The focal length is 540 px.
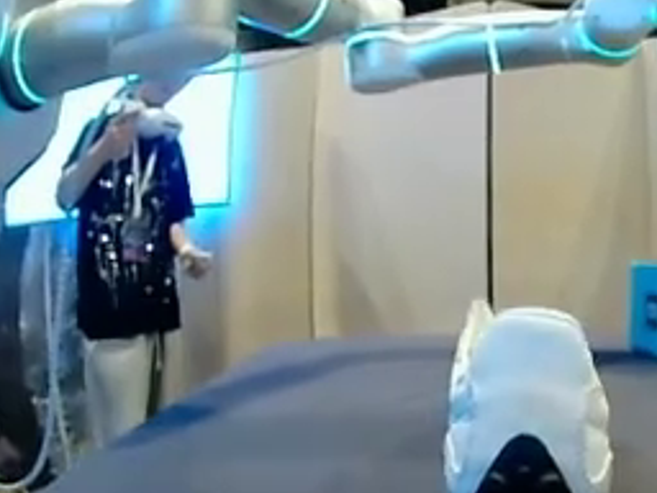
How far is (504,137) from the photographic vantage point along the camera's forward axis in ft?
5.837

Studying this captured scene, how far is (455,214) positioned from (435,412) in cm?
140.9

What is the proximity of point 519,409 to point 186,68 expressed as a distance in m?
0.525

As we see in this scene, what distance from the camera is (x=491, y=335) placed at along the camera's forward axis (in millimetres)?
191

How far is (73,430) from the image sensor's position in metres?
2.223

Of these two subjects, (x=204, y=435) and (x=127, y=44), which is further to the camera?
(x=127, y=44)

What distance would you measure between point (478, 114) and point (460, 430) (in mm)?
1750

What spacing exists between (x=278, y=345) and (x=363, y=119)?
1.286 m

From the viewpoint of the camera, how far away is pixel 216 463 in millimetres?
397

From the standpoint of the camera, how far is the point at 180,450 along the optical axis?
1.424ft

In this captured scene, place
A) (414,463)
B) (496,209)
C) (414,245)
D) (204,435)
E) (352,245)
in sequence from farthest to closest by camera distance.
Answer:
(352,245)
(414,245)
(496,209)
(204,435)
(414,463)

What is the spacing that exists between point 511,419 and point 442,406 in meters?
0.357

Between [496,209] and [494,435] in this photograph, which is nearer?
[494,435]

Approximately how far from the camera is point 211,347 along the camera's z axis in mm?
2216

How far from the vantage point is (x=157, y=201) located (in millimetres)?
1464

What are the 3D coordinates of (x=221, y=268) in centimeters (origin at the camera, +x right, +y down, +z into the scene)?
(-44.7, 7.5, 223.3)

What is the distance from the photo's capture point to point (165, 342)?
162.8cm

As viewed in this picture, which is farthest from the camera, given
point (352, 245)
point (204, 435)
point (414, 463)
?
point (352, 245)

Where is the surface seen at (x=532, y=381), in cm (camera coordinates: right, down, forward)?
(7.1, 4.7, 17.6)

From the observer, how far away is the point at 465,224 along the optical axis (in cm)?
181.6

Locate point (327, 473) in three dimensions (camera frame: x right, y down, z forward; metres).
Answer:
(-0.007, 0.157, 0.360)

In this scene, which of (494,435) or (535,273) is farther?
(535,273)

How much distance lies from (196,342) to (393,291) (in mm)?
869
